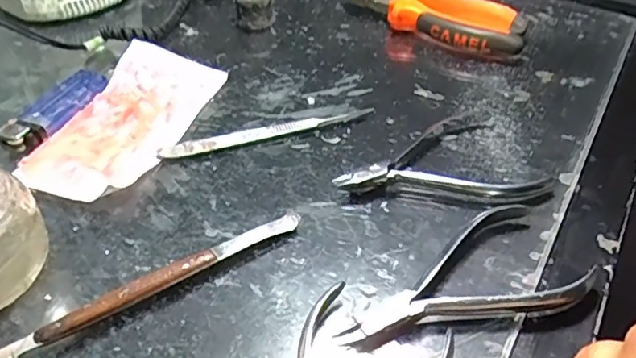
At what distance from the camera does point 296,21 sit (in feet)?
1.531

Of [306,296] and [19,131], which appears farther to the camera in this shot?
[19,131]

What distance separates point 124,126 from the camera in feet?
1.152

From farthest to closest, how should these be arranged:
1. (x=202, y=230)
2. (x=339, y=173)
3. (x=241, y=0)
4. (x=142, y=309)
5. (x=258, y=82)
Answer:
(x=241, y=0) → (x=258, y=82) → (x=339, y=173) → (x=202, y=230) → (x=142, y=309)

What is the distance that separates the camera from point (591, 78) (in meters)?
0.399

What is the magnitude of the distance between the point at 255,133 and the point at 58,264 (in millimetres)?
134

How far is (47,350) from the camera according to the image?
23.9 centimetres

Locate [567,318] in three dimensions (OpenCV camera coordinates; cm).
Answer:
(11.5, 6.4, 25.7)

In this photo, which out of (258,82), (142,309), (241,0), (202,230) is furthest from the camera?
(241,0)

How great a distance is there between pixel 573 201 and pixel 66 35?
39.4 centimetres

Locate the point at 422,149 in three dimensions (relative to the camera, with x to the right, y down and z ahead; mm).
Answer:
(64, -18, 340)

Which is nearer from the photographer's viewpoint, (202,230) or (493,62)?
(202,230)

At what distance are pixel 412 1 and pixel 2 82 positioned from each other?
0.313 metres

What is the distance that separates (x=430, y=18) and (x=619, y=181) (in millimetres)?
186

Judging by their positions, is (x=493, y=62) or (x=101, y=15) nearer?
(x=493, y=62)

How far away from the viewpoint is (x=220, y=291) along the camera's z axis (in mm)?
265

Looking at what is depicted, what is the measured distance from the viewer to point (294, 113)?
1.213 feet

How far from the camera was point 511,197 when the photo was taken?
305 millimetres

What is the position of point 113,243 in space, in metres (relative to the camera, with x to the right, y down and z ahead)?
(-0.105, 0.033, 0.285)

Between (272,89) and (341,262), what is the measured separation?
0.161 m

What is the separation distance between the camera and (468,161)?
0.335m

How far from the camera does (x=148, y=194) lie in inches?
12.33

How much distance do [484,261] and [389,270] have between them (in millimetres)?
48
